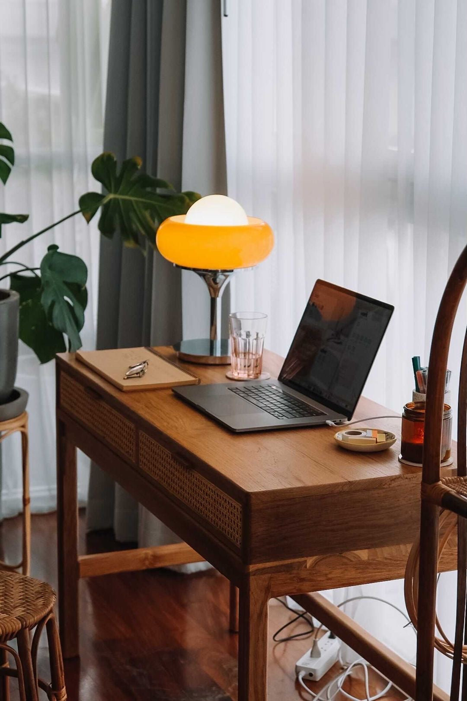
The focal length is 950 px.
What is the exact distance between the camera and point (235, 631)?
2.53 meters

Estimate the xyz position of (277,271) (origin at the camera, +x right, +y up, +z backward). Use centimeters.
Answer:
(13, 22, -268)

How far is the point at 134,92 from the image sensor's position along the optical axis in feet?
9.61

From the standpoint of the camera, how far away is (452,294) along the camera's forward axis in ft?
3.77

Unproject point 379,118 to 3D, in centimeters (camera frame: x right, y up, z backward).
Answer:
(33, 52, -214)

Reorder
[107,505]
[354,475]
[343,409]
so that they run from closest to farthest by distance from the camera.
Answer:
[354,475]
[343,409]
[107,505]

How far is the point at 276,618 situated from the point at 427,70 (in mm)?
1494

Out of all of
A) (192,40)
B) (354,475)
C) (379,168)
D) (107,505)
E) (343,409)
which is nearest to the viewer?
(354,475)

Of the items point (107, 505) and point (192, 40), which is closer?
point (192, 40)

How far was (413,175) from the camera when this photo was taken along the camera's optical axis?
2084 mm

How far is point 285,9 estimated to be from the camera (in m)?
2.51

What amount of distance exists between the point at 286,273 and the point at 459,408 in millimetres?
1396

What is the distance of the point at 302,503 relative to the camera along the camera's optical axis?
56.9 inches

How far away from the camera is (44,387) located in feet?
10.8

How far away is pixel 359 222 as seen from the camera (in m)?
2.28

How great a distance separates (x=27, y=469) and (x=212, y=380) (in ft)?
2.84

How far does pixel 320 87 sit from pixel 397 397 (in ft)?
2.62

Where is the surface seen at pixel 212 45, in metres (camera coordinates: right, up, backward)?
(-0.06, 0.88, -2.74)

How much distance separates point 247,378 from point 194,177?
94 cm

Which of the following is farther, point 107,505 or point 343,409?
point 107,505

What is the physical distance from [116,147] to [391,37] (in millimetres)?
1203

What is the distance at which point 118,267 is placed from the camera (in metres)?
3.11

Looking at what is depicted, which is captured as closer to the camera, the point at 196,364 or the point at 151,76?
the point at 196,364
